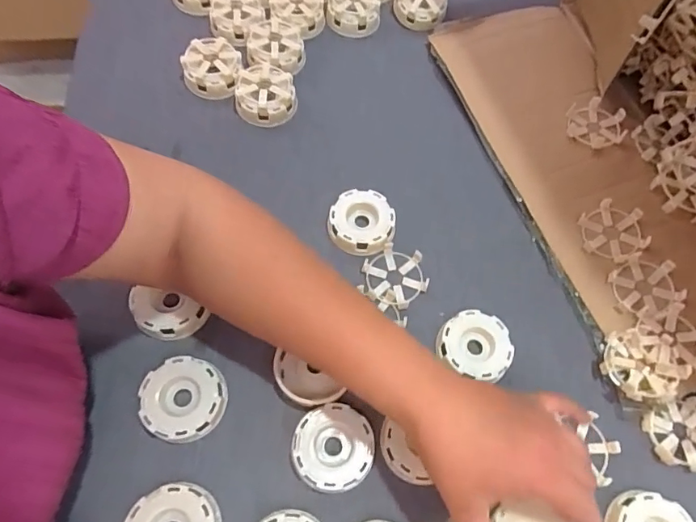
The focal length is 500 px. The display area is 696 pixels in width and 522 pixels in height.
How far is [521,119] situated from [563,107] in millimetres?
47

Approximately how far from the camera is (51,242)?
0.278 metres

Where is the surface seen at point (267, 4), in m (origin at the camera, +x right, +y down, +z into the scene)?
(-0.098, -0.314, 0.613)

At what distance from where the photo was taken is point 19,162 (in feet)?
0.844

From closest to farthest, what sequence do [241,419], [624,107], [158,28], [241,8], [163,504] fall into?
[163,504]
[241,419]
[624,107]
[241,8]
[158,28]

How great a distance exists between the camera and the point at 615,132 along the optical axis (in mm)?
534

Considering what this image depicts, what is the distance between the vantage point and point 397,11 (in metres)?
0.641

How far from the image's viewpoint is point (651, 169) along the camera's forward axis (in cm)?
51.7

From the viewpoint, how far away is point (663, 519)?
383mm

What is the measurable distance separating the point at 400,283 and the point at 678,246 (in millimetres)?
281

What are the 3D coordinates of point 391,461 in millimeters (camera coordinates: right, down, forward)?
(35, 161, 397)

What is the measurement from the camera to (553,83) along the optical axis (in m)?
0.572

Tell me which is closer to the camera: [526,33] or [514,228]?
[514,228]

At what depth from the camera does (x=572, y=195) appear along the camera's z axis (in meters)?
0.506

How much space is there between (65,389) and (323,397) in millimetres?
188

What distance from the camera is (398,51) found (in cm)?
63.6

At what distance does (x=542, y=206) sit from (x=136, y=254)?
0.386m

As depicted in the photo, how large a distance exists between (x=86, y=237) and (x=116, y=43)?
596 mm

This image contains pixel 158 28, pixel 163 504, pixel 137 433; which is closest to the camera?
pixel 163 504

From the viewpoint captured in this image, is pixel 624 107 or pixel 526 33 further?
pixel 526 33

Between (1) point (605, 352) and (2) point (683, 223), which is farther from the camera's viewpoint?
(2) point (683, 223)

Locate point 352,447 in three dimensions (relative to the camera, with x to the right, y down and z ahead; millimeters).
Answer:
(4, 149, 398)

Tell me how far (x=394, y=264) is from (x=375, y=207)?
61mm
